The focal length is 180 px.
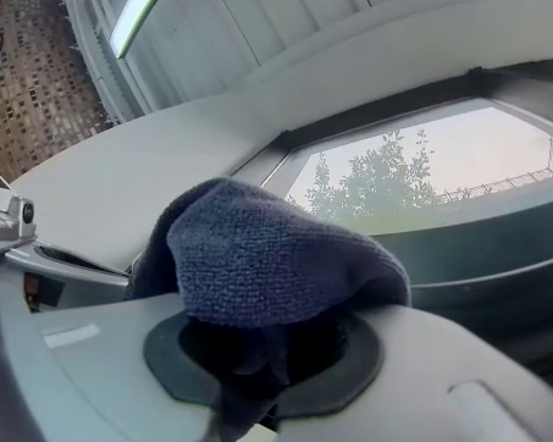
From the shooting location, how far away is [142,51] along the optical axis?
41.26 inches

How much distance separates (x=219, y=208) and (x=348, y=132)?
0.84 m

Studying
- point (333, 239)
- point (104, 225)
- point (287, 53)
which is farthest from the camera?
point (287, 53)

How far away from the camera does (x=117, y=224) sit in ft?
1.05

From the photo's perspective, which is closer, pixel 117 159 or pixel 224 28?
pixel 117 159

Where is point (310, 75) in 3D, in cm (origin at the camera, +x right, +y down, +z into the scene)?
(16.2, -64.3, 66.6)

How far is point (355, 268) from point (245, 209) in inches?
1.99

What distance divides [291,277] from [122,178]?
0.45 metres

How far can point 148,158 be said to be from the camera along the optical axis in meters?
0.38

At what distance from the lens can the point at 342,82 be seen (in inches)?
25.20

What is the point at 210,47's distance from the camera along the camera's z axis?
0.90 m

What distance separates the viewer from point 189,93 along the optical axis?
1.22 m

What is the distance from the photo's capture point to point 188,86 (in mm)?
1172

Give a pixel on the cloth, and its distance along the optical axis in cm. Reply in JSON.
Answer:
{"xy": [269, 261], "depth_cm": 6.1}

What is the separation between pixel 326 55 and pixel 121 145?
83.0 centimetres

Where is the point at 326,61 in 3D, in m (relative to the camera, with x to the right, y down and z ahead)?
(0.226, -0.671, 0.605)

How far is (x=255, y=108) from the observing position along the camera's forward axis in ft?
2.49

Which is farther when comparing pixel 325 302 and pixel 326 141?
pixel 326 141
